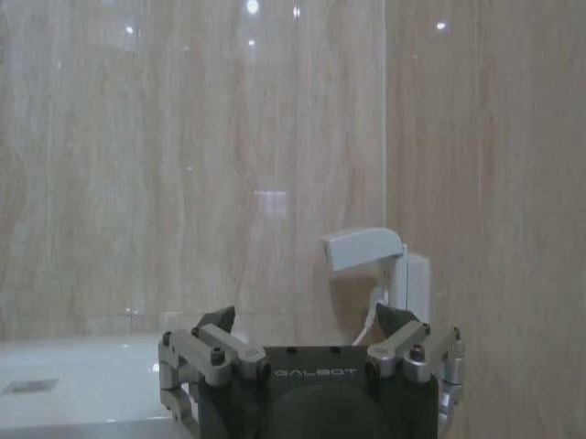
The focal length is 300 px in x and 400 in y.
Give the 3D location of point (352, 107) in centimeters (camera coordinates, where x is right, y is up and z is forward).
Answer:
(10.4, 17.0, 54.5)

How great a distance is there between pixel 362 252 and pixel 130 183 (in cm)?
38.7

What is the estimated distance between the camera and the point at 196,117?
0.517 metres

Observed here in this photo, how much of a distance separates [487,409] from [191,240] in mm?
441

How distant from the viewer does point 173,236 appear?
19.13 inches

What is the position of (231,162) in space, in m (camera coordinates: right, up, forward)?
(-0.114, 0.088, 0.513)

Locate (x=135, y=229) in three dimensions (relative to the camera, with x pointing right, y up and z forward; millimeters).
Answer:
(-265, 1, 480)

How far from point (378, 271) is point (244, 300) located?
0.228m

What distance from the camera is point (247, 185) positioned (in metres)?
0.510

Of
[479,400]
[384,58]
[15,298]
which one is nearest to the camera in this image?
[479,400]

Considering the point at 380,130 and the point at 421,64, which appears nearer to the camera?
the point at 421,64

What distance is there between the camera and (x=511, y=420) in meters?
0.297

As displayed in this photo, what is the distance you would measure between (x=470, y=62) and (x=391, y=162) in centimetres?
20.3

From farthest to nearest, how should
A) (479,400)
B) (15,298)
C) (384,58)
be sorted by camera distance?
(384,58) > (15,298) > (479,400)

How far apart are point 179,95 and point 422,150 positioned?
1.368 feet

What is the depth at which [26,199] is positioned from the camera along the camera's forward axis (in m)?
0.463

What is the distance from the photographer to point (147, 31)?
0.527 meters

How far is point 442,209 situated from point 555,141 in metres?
0.162

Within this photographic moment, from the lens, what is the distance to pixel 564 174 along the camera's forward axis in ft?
0.798

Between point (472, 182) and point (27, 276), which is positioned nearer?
point (472, 182)

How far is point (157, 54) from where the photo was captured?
1.719ft

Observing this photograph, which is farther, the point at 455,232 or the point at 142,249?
the point at 142,249

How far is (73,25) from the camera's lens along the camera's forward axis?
51.1 centimetres
